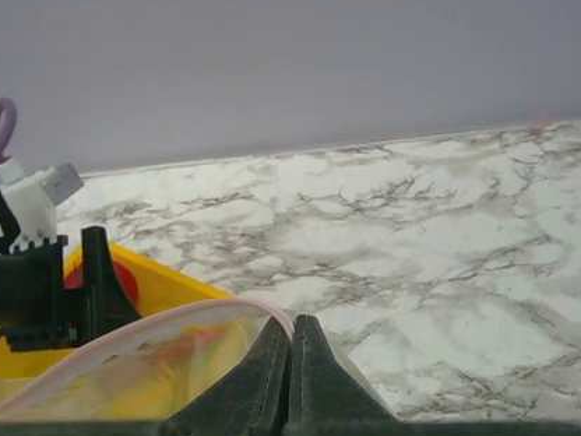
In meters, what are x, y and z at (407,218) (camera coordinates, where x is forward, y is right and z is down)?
(0.656, 0.141, 0.001)

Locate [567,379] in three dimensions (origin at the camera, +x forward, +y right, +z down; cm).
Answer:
(48.5, 25.8, 14.9)

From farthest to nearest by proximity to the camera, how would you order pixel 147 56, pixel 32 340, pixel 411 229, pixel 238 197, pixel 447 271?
pixel 238 197
pixel 147 56
pixel 411 229
pixel 447 271
pixel 32 340

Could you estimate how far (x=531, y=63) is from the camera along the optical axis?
67.2 cm

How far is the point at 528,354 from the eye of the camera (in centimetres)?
51.0

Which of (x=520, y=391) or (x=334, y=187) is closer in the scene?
(x=520, y=391)

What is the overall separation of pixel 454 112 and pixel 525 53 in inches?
4.42

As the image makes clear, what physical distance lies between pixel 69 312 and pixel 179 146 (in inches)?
15.31

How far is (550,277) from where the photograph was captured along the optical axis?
0.562m

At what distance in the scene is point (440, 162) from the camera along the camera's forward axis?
2.325 feet

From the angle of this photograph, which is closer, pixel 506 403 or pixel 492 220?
pixel 506 403

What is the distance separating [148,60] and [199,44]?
0.070m

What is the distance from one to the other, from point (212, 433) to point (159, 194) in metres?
0.724

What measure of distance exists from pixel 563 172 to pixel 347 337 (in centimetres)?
34.2

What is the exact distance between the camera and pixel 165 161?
82.1 centimetres

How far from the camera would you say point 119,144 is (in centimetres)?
80.2

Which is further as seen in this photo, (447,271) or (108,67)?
(108,67)

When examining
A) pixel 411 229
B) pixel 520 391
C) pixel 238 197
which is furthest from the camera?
pixel 238 197

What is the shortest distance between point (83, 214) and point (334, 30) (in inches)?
16.57

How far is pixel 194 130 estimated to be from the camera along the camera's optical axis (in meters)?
0.778

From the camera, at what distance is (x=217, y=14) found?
0.648 metres

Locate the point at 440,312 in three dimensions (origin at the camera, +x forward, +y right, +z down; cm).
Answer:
(56.1, 15.7, 9.9)

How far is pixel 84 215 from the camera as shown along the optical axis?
77.6 centimetres
